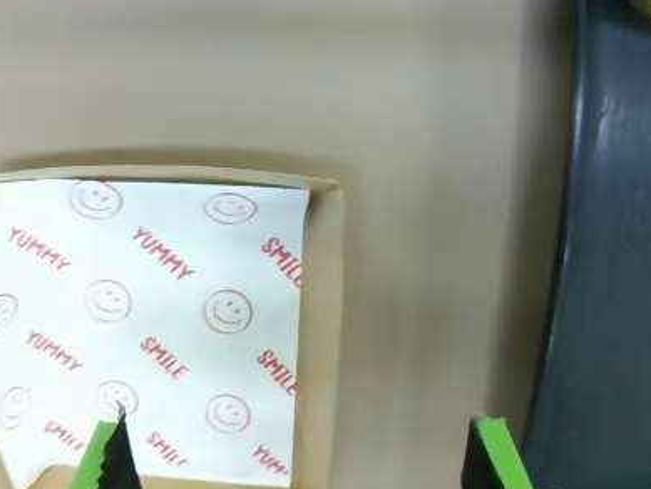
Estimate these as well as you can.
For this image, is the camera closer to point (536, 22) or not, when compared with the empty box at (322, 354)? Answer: yes
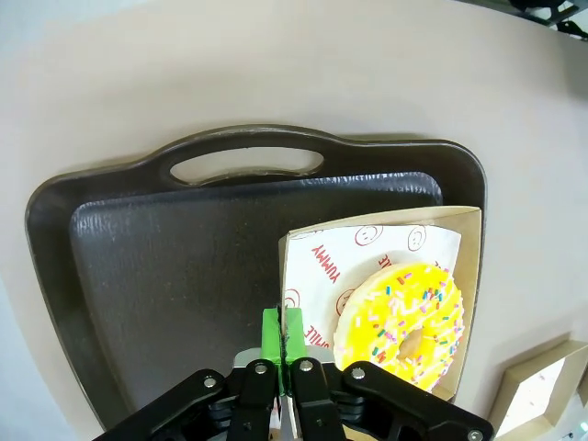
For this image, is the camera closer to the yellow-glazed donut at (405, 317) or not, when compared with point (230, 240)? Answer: yes
